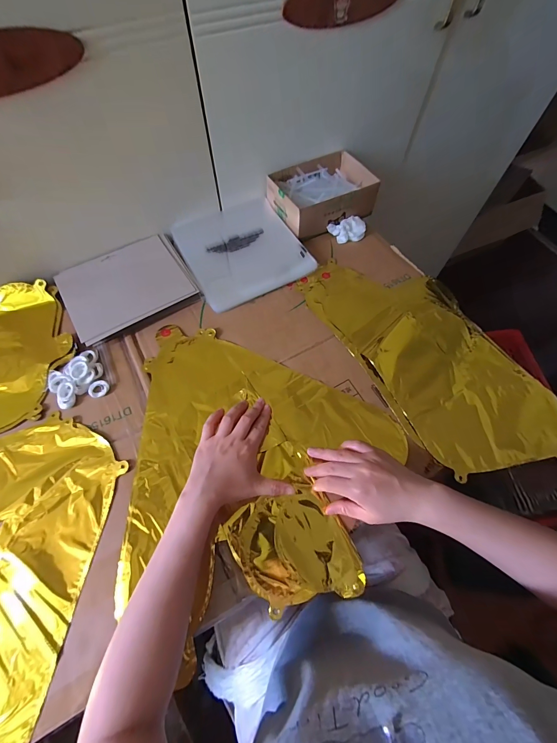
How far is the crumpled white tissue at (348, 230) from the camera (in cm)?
59.4
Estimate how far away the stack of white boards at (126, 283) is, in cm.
52.9
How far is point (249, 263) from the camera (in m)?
0.56
